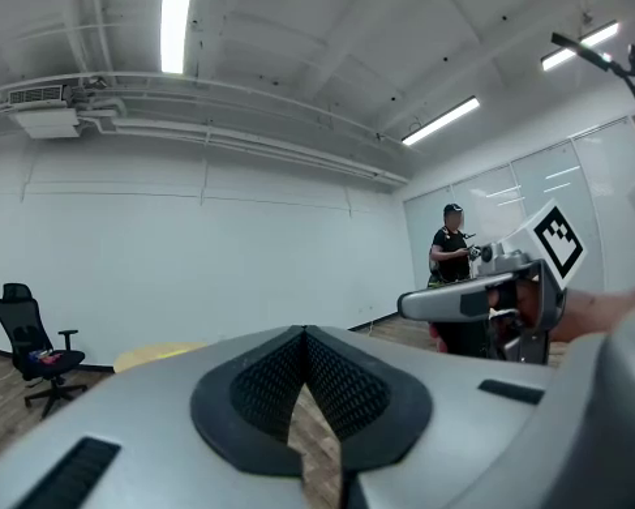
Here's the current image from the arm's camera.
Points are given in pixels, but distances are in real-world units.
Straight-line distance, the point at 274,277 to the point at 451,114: 3.25 m.
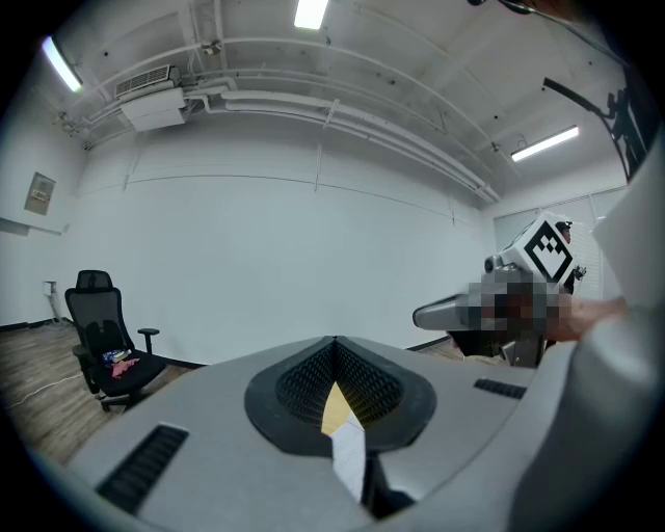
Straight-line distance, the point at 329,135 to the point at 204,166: 1.65 m.
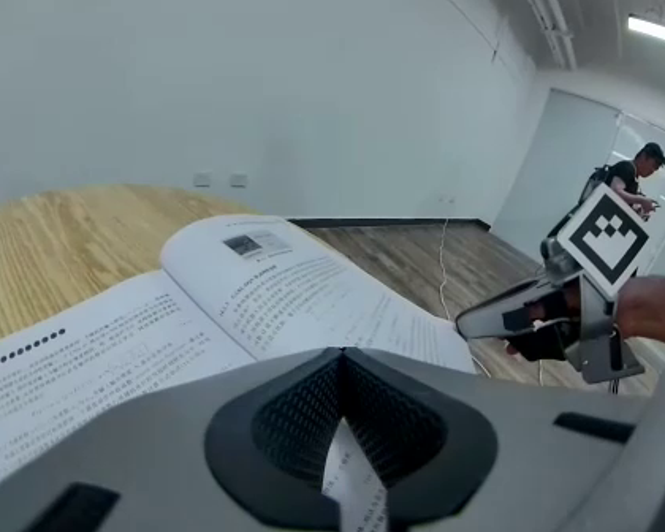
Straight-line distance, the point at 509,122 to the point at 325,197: 2.80 m.
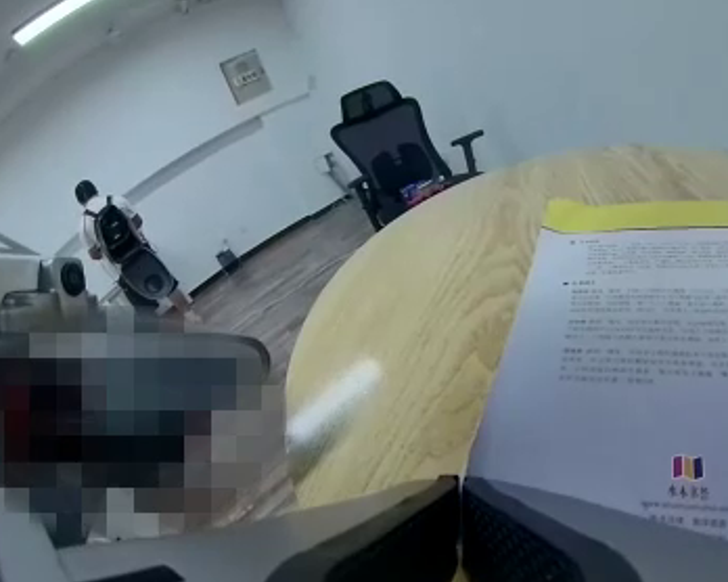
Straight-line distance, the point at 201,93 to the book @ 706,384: 4.57 m.
